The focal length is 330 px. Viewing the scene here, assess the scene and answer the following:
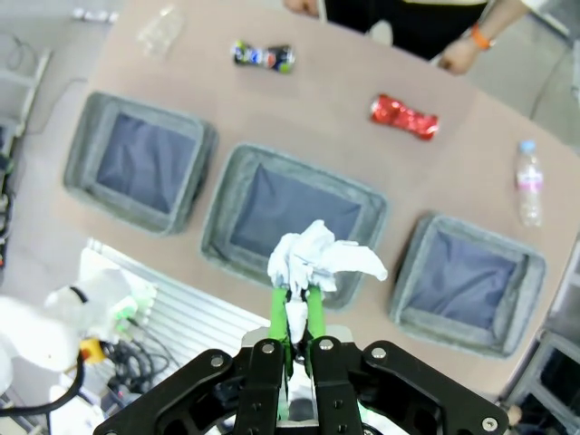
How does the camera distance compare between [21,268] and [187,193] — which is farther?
[21,268]

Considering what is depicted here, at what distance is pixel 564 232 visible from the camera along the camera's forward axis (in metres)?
0.568

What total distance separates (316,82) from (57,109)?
1809 millimetres

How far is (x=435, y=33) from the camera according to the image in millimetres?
617

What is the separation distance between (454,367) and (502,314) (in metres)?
0.155

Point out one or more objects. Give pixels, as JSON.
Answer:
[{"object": "small white paper wad", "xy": [317, 257]}]

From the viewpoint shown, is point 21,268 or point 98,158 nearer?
point 98,158

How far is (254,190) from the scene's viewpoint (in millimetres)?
614

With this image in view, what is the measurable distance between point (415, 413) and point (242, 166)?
55.9 cm

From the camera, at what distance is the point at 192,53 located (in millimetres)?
607

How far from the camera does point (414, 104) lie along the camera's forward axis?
0.579 metres

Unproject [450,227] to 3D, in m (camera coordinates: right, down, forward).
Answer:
(0.292, 0.002, 0.551)

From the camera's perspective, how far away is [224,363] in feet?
0.325

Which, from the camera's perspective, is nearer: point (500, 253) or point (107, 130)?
point (500, 253)

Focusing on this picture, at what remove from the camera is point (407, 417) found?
85mm

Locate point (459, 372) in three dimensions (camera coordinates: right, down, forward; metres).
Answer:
(0.377, 0.325, 0.620)

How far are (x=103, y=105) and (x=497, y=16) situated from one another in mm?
842

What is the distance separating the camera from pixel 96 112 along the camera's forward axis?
0.595 metres
